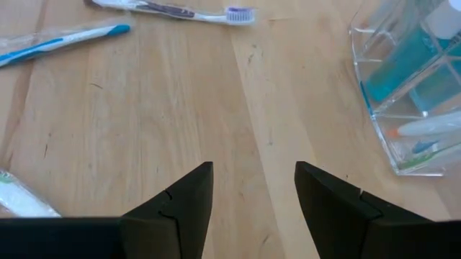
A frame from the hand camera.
If this photo were rotated 90 degrees counterclockwise, would the blue-bristled toothbrush at (15,57) be above or below the white cap at (444,18)? Return JSON.
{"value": "below"}
To get the white cap at (444,18) sliding toward the blue-bristled toothbrush at (15,57), which side of it do I hit, right or left, camera view? Return JSON.
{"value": "right"}
